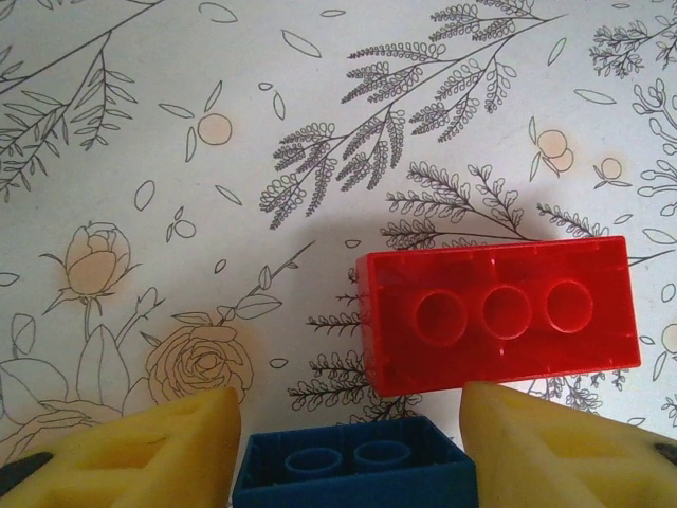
Q1. Please report the distance between the lens and pixel (458,268). I need it in cm. Number only.
A1. 9.5

Q2. Tell me how far into the scene pixel (149,234) sits, measured from the camera. I need it in cm. Number only.
A2. 10.8

Q3. Checking: how far is pixel (24,173) from my camera right now, in cm? Number only.
A3. 10.6

Q4. From pixel (149,234), how far is pixel (333,179), in cm? Number only.
A4. 5.1

Q5. What's the 3D distance pixel (80,77) to pixel (258,133), in cm? Number only.
A5. 4.9

Q6. Estimate the distance from the camera to pixel (437,470). I need it in cm. Number only.
A6. 7.8

Q7. So how far is pixel (437,470) from pixel (24,173), in cm? Number only.
A7. 12.1

Q8. Tell me how far into the scene pixel (80,77) sits, measured from the camera. I need it in cm. Number only.
A8. 10.9

